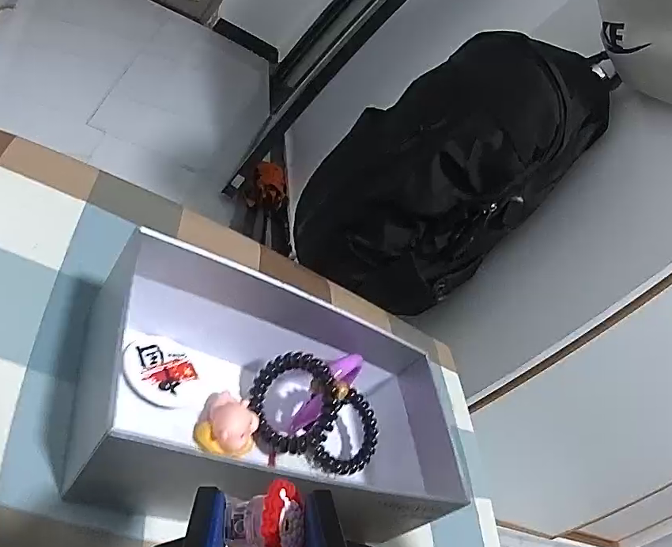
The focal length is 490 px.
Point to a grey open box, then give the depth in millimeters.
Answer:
(246, 480), 154 millimeters

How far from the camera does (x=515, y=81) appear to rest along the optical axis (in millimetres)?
495

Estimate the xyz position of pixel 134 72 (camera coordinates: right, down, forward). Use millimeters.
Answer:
(-592, -665, 1357)

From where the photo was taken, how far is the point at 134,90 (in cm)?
127.7

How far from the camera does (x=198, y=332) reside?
23.5 centimetres

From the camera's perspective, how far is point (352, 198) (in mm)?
605

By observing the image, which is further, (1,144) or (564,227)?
(564,227)

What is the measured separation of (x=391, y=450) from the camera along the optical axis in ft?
0.885

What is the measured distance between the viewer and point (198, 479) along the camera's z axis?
0.489ft

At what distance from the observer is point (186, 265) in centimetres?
20.6

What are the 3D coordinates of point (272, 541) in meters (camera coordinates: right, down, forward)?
(-0.013, 0.060, 0.098)

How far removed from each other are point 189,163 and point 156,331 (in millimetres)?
1057

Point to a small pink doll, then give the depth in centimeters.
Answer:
(230, 422), 20.8 centimeters

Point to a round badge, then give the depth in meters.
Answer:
(158, 369), 0.214 meters

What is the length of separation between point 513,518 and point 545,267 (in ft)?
2.115

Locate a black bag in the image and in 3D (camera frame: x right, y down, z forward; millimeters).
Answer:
[451,179], at (127, -106, 520)

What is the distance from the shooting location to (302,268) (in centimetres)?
37.6

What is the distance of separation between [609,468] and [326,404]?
31.17 inches

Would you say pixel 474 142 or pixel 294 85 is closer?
pixel 474 142

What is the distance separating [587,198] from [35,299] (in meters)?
0.553
